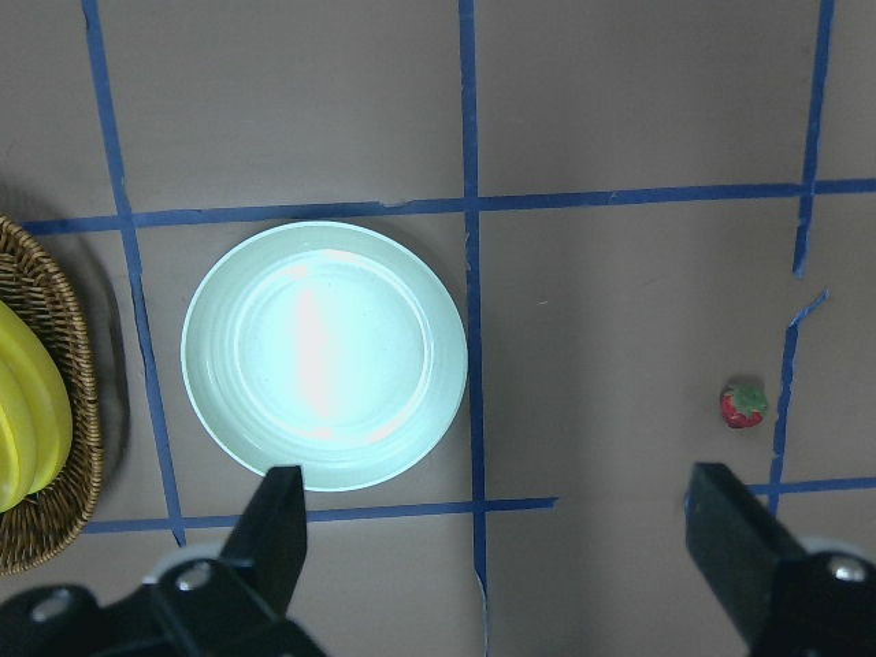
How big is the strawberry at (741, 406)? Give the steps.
Physical span ≈ 3.2 cm
Edge pixels: (722, 406), (767, 406)
Apparent span = 767 - 722 = 45 px
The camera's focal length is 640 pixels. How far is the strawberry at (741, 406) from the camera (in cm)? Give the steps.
Distance from the camera = focal length × physical span / apparent span = 640 × 3.2 / 45 = 45.5 cm
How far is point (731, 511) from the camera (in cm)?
12.3
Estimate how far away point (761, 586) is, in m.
0.11
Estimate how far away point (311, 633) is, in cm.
53.5
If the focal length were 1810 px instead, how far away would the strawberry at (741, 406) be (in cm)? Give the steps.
Distance from the camera = focal length × physical span / apparent span = 1810 × 3.2 / 45 = 128.7 cm
